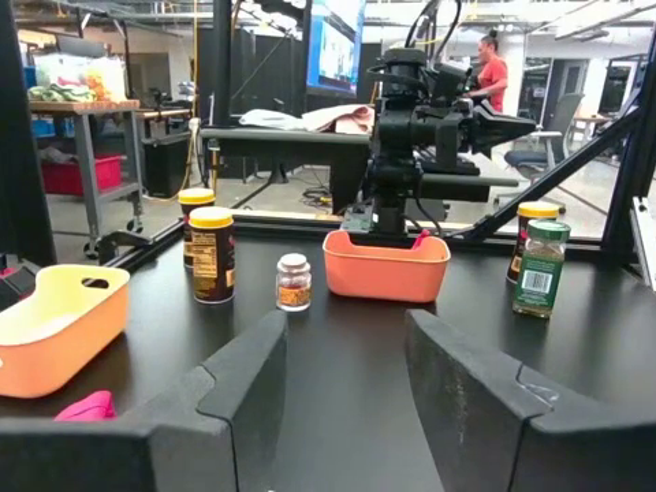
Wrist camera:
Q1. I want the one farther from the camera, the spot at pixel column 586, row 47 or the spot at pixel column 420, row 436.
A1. The spot at pixel column 586, row 47.

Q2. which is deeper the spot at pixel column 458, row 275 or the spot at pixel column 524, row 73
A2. The spot at pixel column 524, row 73.

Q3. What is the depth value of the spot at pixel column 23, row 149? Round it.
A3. ~243 centimetres.

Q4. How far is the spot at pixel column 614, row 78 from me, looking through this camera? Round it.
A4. ~389 centimetres.

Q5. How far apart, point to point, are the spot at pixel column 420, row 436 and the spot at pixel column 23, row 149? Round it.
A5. ~286 centimetres.

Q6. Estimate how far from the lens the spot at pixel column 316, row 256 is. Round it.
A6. ~69 centimetres.

